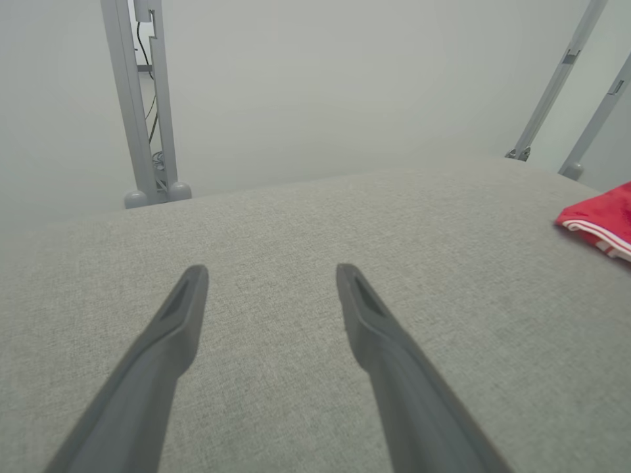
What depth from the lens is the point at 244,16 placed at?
1.582 ft

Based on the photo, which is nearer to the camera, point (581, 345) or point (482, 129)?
point (581, 345)

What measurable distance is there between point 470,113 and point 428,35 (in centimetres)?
26.8

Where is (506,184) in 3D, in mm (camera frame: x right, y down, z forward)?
(243, -66, 439)

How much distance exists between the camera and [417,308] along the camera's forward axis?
218mm

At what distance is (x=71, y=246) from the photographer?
22.9 cm

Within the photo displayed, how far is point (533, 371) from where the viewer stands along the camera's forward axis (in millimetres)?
192

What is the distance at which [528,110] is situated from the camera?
3.145ft

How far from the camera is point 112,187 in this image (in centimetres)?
51.7

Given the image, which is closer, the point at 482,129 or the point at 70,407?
the point at 70,407

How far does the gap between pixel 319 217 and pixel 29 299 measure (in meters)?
0.229

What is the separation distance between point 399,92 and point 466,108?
22.6 cm

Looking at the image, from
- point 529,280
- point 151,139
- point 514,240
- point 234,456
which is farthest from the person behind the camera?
point 151,139

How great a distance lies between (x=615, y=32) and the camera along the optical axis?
32.55 inches

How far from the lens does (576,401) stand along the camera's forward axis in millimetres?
181

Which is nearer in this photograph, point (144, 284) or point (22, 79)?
point (144, 284)

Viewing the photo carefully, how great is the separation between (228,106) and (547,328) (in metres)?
0.530

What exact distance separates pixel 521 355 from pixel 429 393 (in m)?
0.173

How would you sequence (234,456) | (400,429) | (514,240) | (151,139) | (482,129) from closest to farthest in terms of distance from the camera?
(400,429) → (234,456) → (514,240) → (151,139) → (482,129)

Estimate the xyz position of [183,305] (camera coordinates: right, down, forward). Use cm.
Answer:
(-3.5, 1.8, 8.1)

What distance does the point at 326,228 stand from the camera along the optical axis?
288 mm

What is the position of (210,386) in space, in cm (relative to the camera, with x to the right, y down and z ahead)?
(-5.2, 7.5, 15.2)

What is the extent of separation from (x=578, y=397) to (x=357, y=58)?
1.988 ft
